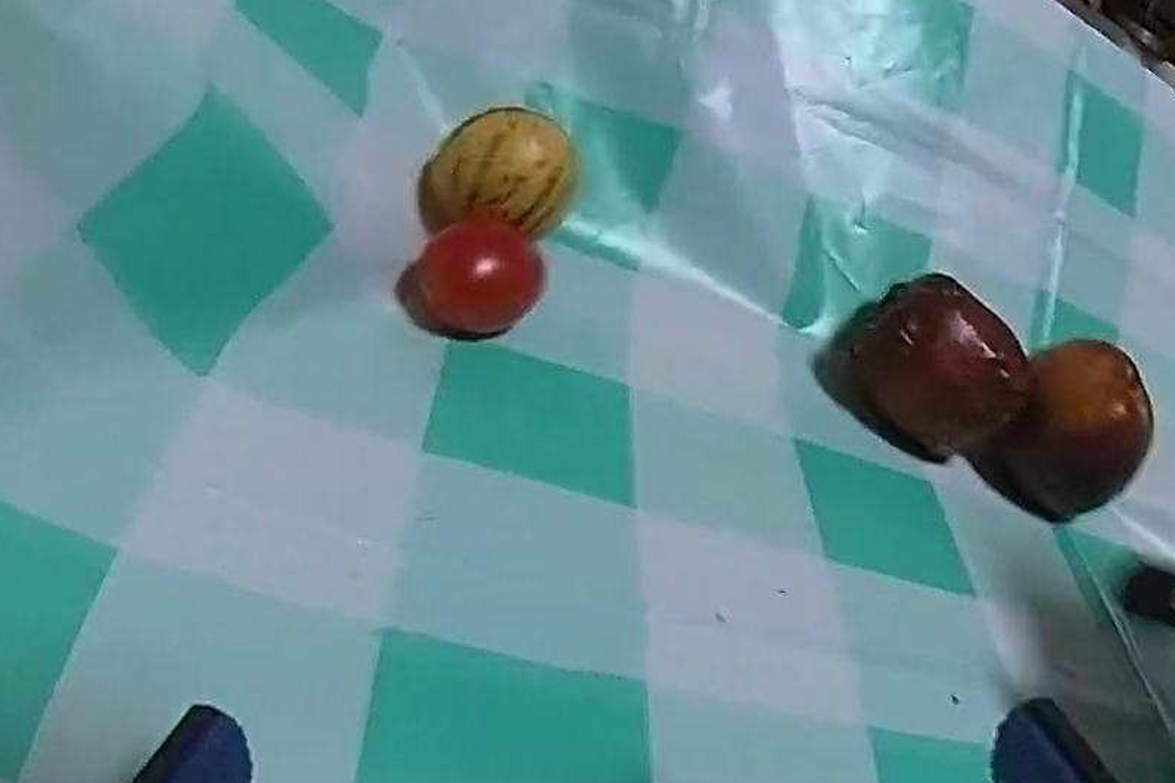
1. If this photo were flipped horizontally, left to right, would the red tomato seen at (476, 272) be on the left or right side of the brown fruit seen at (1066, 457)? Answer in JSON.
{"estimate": "right"}
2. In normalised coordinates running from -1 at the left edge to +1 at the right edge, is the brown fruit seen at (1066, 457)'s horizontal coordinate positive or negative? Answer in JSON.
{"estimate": "positive"}
